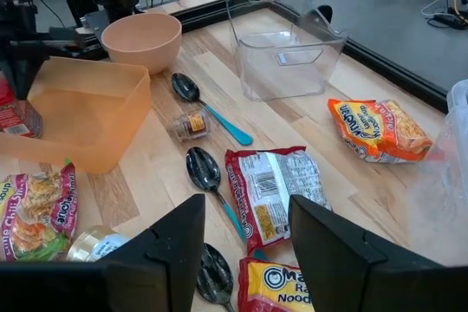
**Question:** Would the test x < width / 2 evaluate to true for the orange ramen packet seen at (381,133)?
**Answer:** no

**Question:** In a left-to-right mirrored copy of this picture, which half holds the orange ramen packet seen at (381,133): left or right?
**Answer:** left

